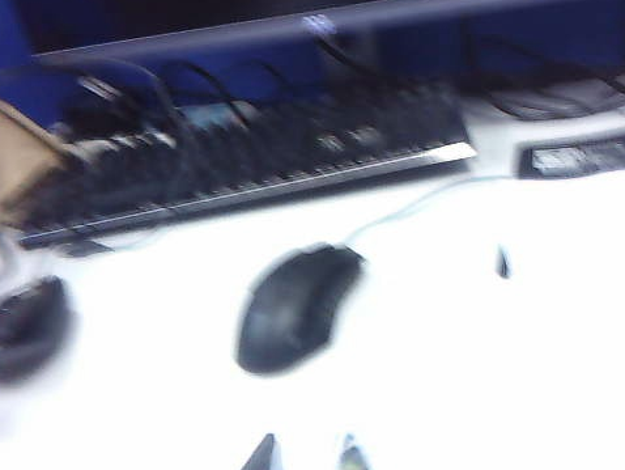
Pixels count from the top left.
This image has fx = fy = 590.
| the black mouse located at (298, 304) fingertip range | 10.9in |
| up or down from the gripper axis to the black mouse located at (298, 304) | down |
